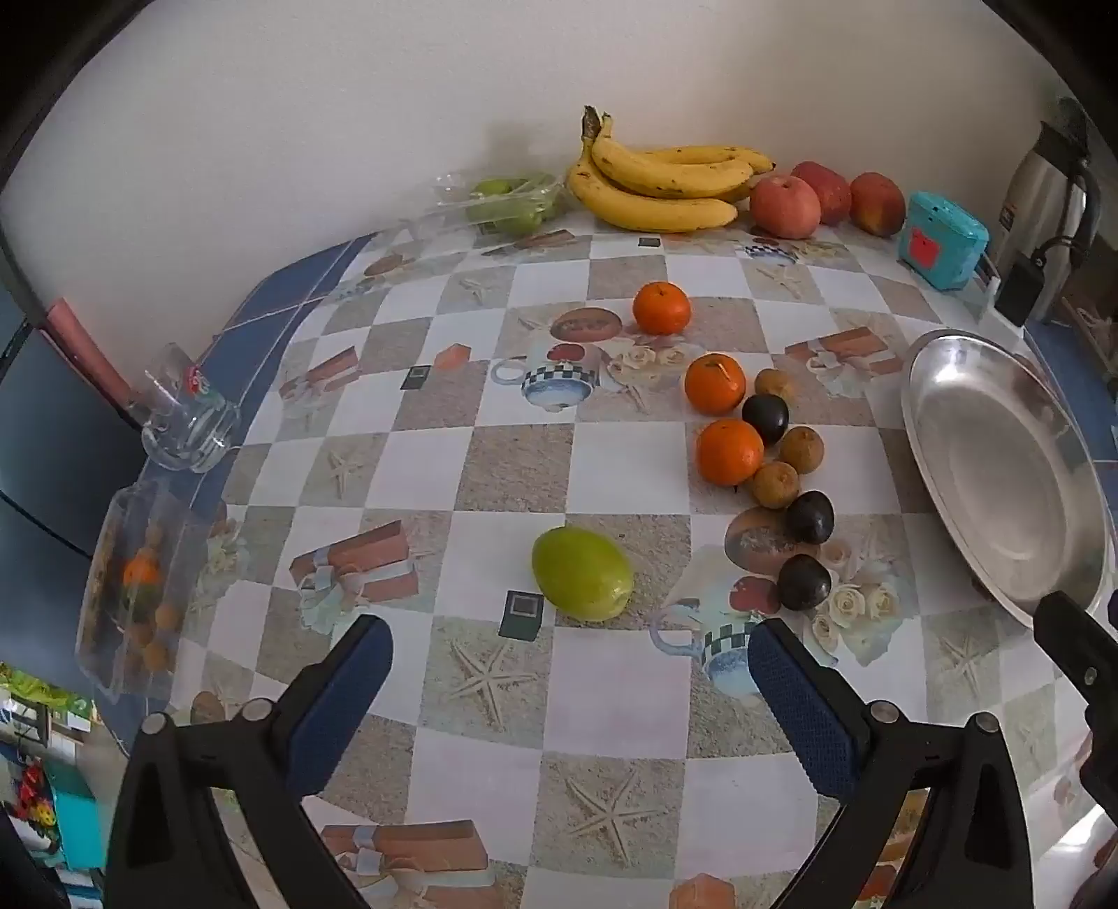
Between the small dark fruit at <801, 582> and the green fruit at <580, 569>, which one is actually bigger?
The green fruit

Which direction, right or left, gets the small dark fruit at <801, 582> over to the green fruit at <580, 569>?
Left

